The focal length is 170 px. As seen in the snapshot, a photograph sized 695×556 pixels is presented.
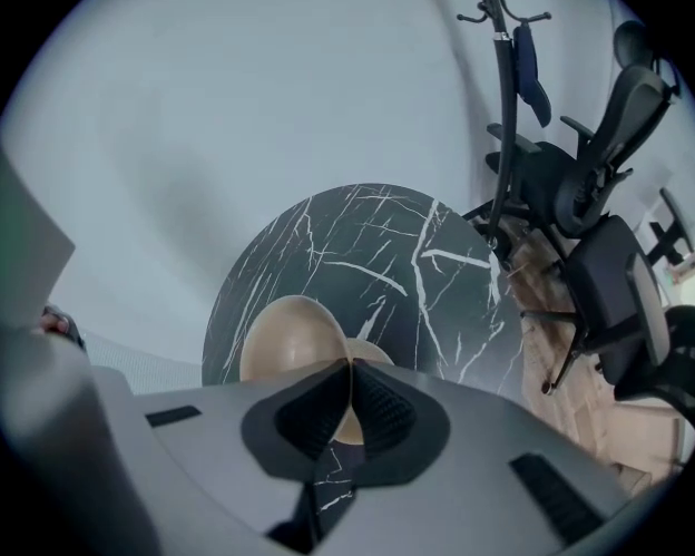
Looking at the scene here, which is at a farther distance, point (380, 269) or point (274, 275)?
point (274, 275)

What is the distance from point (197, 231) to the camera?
497 millimetres

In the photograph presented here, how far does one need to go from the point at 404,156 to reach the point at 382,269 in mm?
577

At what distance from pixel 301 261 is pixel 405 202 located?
26.5 cm

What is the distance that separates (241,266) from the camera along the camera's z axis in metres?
0.539

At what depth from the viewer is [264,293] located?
402 mm

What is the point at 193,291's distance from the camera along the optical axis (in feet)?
1.917

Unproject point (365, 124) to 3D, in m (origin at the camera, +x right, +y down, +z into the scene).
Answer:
(0.061, -0.523, 0.450)

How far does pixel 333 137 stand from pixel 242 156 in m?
0.302

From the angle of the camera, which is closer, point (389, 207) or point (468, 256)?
point (468, 256)

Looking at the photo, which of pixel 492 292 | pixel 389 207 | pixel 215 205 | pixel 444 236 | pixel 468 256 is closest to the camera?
pixel 492 292

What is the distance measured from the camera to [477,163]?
634 millimetres

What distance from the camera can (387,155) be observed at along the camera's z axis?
548mm

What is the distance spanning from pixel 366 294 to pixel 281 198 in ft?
1.597

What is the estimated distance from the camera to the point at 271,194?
521 mm

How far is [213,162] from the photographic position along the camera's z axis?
384mm

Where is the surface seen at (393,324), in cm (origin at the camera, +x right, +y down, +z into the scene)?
(6.5, 6.6, 22.8)

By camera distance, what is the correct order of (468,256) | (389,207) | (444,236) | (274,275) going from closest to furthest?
(468,256) < (444,236) < (389,207) < (274,275)

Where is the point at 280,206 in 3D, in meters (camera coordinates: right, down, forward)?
(-0.242, -0.255, 0.552)

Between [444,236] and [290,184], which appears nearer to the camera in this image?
[444,236]

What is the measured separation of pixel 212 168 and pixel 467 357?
2.508 ft

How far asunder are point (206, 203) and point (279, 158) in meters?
0.297

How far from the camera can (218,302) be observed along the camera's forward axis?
52.1 centimetres
